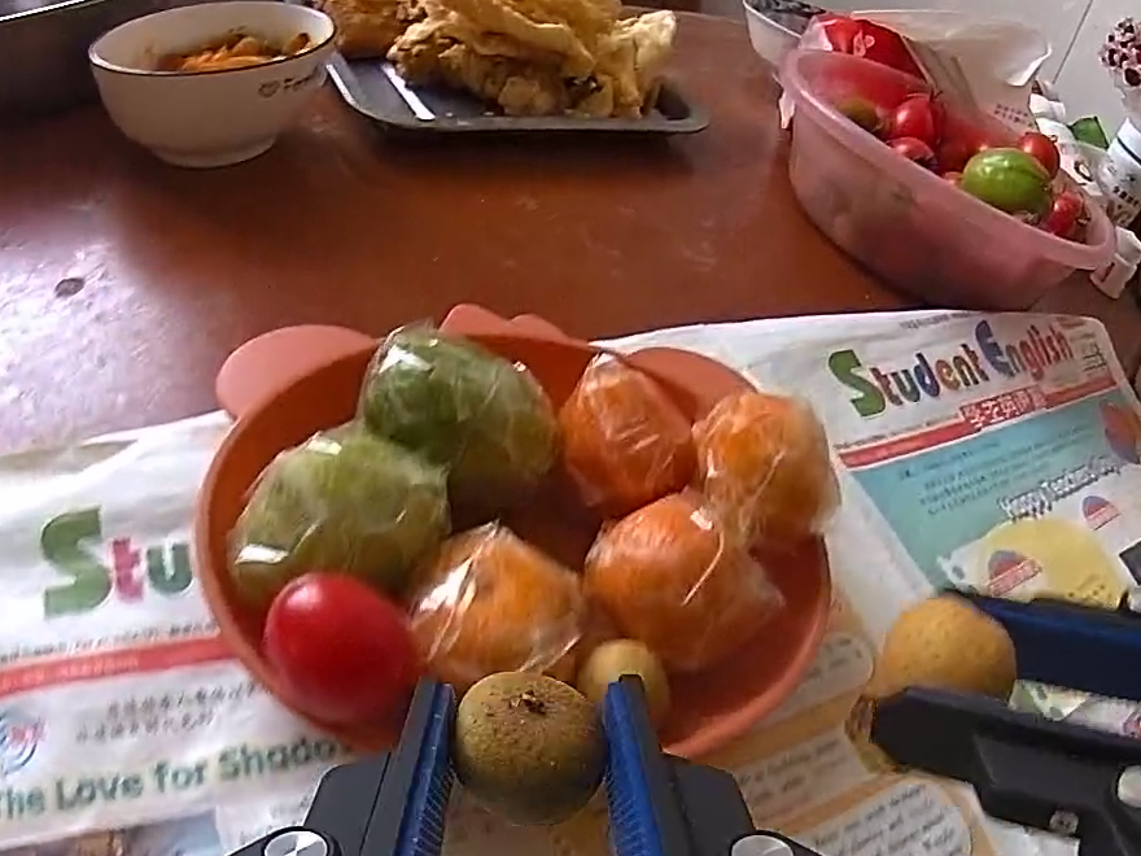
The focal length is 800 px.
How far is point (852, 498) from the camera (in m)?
0.255
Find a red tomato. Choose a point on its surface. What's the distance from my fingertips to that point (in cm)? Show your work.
Where the fingertips would meet: pixel (523, 724), depth ≈ 13.1 cm
Red tomato: pixel (341, 654), depth ≈ 14.1 cm
Ahead = object depth - fingertip depth = 14.1 - 13.1 = 1.0 cm
Right of the fingertips ≈ -3.3 cm
Down from the fingertips ≈ -1.0 cm
Straight-line distance = √(ahead² + right² + down²) = √(1.0² + (-3.3)² + (-1.0)²) = 3.6 cm
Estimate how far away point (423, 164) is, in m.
0.352
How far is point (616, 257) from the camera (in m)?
0.325
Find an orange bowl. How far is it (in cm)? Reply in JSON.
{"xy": [291, 384], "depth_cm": 20.4}
